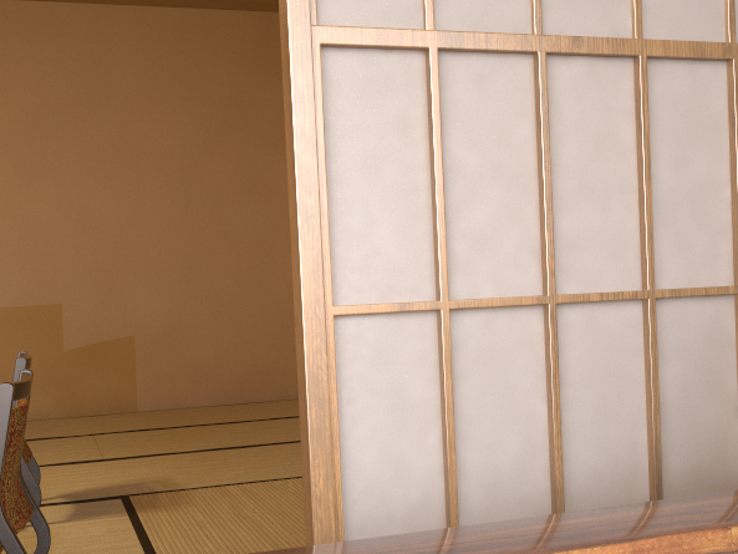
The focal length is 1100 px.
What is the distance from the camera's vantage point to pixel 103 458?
5.03m

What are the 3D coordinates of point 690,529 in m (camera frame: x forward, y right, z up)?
(0.84, 0.25, -0.20)

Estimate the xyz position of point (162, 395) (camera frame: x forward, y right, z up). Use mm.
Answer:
(6997, -1284, -742)

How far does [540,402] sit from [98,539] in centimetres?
158

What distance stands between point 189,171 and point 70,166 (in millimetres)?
708

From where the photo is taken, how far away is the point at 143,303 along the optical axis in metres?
6.98

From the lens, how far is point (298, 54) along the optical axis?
1184 mm

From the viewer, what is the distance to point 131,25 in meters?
7.00

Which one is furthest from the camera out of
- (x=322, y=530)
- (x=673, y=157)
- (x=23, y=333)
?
(x=23, y=333)

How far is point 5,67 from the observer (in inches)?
267

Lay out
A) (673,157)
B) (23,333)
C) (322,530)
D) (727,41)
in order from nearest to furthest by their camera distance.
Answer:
(322,530) → (727,41) → (673,157) → (23,333)

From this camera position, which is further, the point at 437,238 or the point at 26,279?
the point at 26,279

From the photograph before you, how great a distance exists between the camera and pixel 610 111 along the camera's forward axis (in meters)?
2.86

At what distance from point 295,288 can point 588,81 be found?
1.71 meters

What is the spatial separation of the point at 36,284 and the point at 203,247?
101cm

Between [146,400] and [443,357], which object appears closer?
[443,357]

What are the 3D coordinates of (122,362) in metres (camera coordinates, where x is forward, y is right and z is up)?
(6.93, -1.51, -0.53)

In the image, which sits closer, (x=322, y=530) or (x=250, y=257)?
(x=322, y=530)

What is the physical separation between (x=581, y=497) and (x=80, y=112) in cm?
516

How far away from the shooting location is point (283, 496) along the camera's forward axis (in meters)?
3.88

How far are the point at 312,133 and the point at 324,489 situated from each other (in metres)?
0.38

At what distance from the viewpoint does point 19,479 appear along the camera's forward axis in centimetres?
278

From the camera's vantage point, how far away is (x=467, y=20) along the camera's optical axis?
2.65 meters
